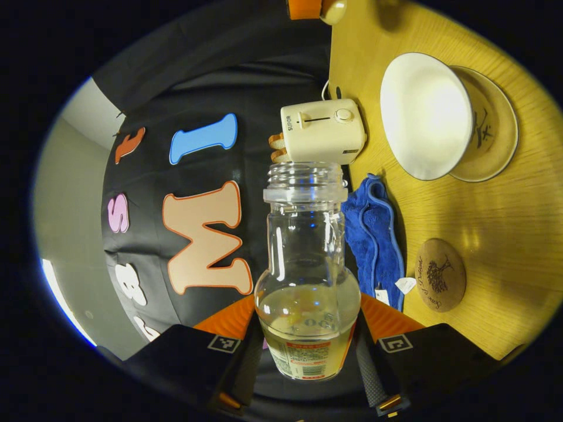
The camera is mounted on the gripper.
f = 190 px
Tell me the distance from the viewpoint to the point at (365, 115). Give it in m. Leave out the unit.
0.287

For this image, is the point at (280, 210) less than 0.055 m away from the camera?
no

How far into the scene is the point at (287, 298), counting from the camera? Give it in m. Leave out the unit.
0.082

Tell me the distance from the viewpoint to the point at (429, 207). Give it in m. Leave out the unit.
0.164

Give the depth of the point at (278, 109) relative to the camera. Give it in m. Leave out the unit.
0.525

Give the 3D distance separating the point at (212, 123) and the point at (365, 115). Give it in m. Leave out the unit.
0.489

